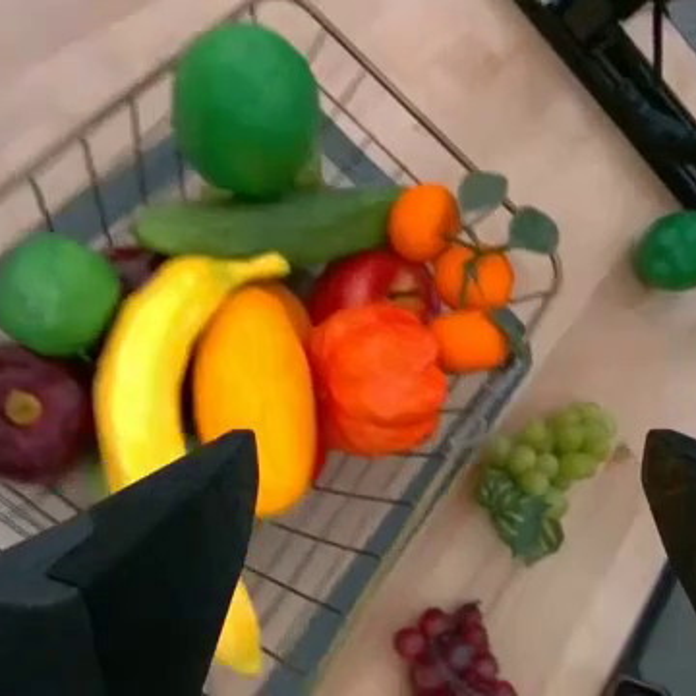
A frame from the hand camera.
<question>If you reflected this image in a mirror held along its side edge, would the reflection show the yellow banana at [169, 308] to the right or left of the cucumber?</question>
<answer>right</answer>
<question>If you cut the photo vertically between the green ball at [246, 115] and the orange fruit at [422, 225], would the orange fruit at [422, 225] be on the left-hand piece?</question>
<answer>no</answer>
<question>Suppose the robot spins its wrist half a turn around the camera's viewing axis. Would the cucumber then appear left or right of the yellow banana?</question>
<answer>left</answer>
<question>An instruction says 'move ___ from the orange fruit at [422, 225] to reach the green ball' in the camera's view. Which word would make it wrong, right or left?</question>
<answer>right</answer>
